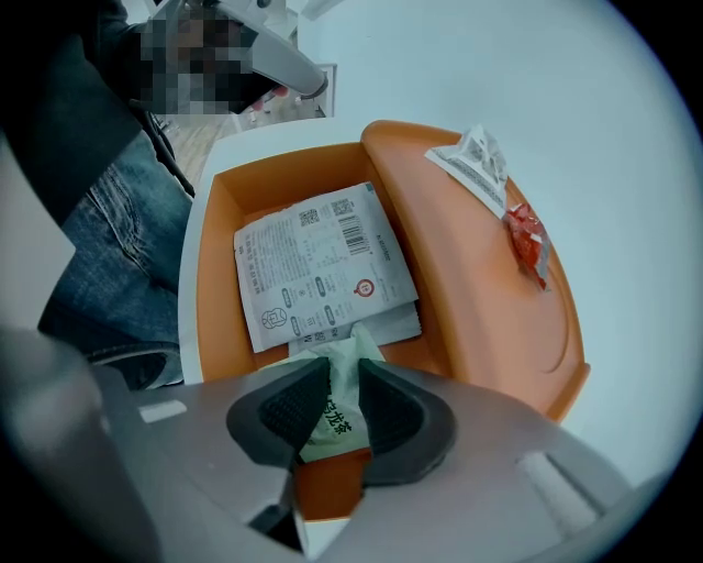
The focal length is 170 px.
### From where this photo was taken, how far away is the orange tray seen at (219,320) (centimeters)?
8.5 cm

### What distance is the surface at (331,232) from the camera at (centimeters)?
11.4 cm

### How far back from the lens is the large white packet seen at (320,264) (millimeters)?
110 mm

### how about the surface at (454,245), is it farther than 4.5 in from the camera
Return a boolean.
False

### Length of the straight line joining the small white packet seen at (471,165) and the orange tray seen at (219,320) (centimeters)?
20.0 cm

